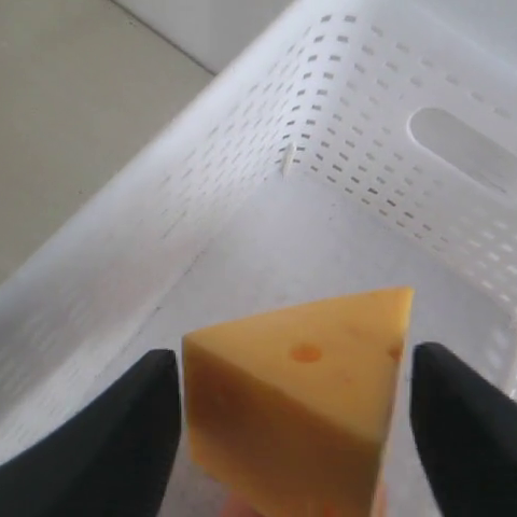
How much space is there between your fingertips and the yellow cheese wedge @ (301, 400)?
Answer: roughly 0.9 inches
